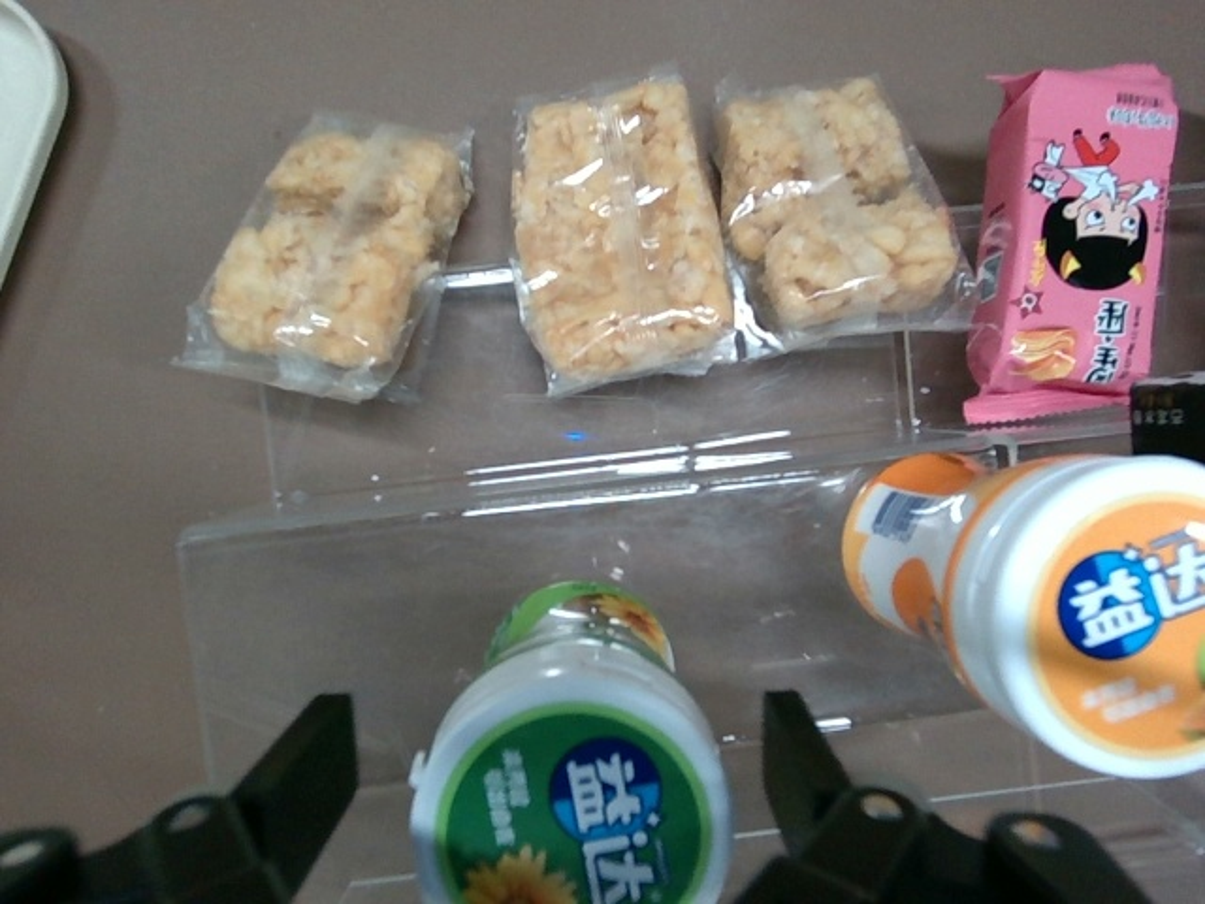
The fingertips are 13.3 cm off the work surface.
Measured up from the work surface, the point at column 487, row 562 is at 0.0 cm.
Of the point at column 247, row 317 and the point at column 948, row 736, the point at column 247, row 317 is higher.
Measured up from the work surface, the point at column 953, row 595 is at 15.6 cm.
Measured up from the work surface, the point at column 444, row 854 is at 16.9 cm.
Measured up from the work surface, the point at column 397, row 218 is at 3.7 cm.
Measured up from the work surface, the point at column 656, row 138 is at 3.3 cm.
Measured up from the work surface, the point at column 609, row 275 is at 4.3 cm.
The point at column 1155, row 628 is 17.0 cm above the work surface.
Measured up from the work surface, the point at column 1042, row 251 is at 6.7 cm.
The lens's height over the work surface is 28.8 cm.
